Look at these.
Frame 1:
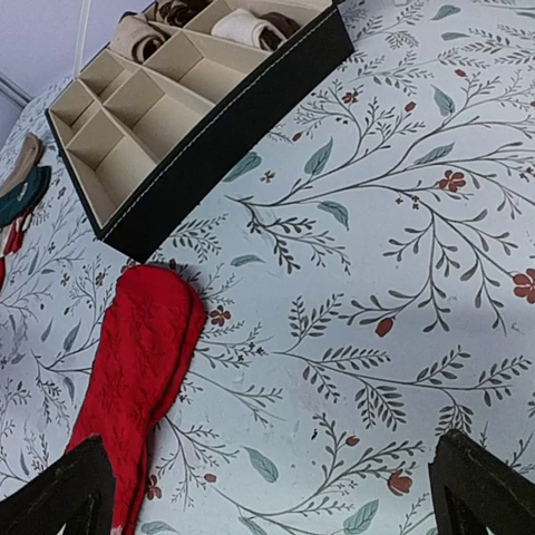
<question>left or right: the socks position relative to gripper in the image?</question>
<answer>left</answer>
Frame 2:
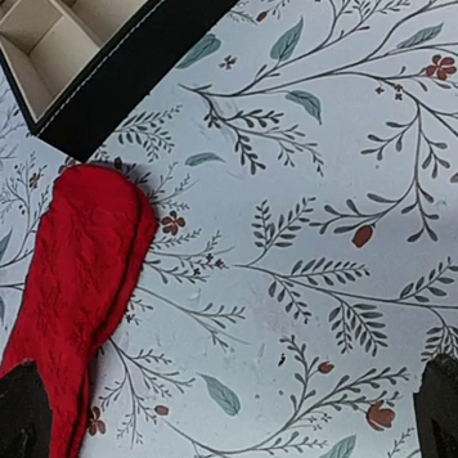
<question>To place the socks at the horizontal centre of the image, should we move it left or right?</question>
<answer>right</answer>
